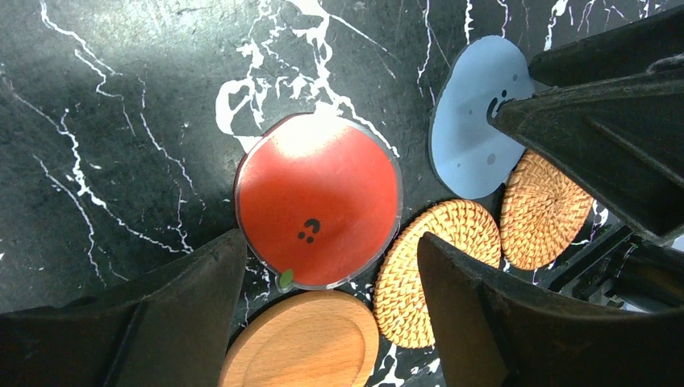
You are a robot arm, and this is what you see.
Suppose a robot drags the blue-grey coaster seen at [476, 155] a little to the left. Relative to the image, is that away from the centre or toward the centre?
toward the centre
Measuring sideways from the blue-grey coaster seen at [476, 155], which edge of the frame, left or right, could a ruler reach only in the longest distance?
left
